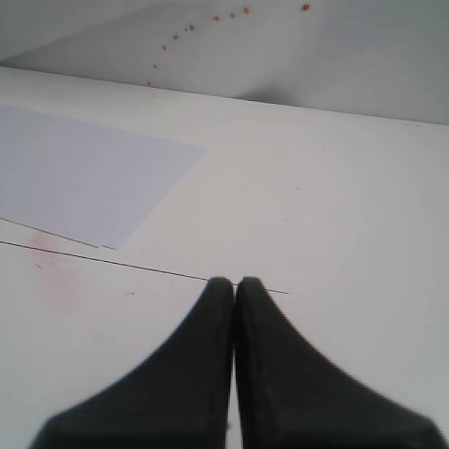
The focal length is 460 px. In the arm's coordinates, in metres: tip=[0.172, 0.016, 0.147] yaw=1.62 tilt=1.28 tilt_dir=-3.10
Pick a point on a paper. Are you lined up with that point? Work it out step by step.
Paper: at (51, 168)
Where the gripper would land if lowered vertically: below the picture
Gap right in the picture ≈ -0.181 m
Gap up in the picture ≈ 0.354 m
Picture right, in the arm's axes = (cos(yaw), sin(yaw)) = (cos(1.62), sin(1.62)) = (-0.049, 0.999)
Picture up, in the arm's axes = (-sin(yaw), cos(yaw)) = (-0.999, -0.049)
Move = gap right × picture right + gap up × picture up = -0.181 × (-0.049, 0.999) + 0.354 × (-0.999, -0.049) = (-0.345, -0.198) m
New position = tip + move = (0.172, 0.016) + (-0.345, -0.198) = (-0.173, -0.182) m
Distance to move = √((-0.345)² + (-0.198)²) = 0.398 m
Lined up (within 0.02 m)? 0.398 ≥ 0.02, so no
